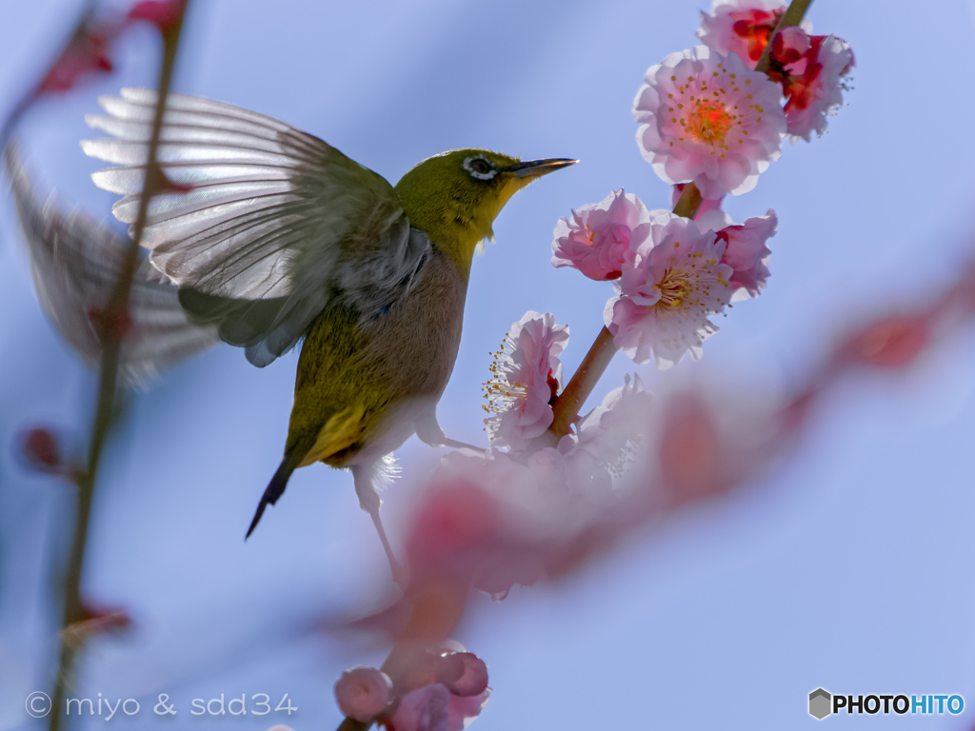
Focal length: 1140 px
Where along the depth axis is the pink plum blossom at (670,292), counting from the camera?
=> 7.9 inches
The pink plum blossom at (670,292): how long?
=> 1.0 inches
